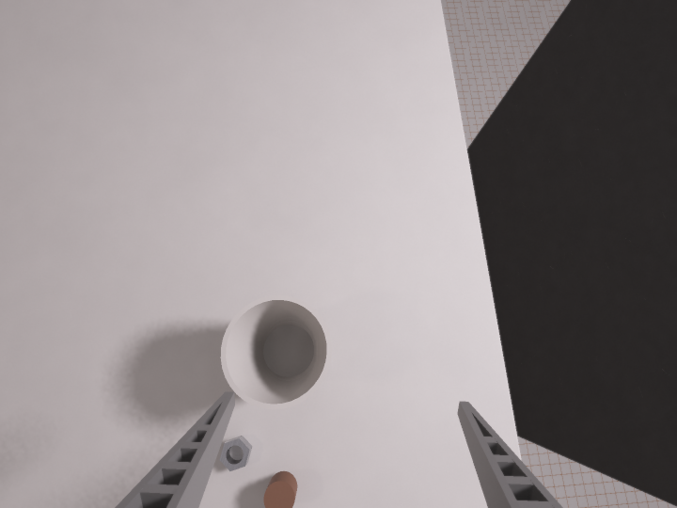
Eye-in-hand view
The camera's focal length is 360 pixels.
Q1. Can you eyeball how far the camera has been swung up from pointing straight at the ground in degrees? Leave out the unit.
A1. 15

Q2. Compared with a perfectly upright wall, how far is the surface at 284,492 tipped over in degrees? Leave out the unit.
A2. 90

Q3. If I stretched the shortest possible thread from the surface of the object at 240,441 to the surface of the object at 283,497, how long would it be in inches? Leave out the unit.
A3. 0.8

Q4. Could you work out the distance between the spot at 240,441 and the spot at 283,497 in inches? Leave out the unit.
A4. 1.9

